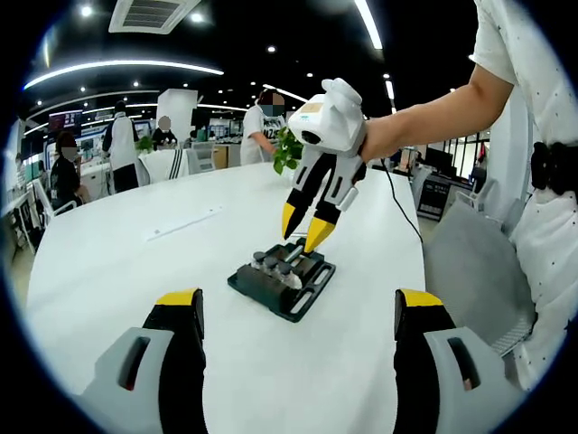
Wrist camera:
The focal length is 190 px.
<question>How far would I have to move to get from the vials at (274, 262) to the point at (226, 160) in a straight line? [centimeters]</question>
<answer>525.4cm.</answer>
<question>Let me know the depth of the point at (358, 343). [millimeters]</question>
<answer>197mm.</answer>
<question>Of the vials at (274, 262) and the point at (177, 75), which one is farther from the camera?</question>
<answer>The point at (177, 75).</answer>
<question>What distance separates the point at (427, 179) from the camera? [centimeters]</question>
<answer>255.3cm.</answer>
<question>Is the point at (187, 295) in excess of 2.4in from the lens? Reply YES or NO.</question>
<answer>YES.</answer>
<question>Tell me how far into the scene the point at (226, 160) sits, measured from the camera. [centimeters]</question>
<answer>493.7cm.</answer>
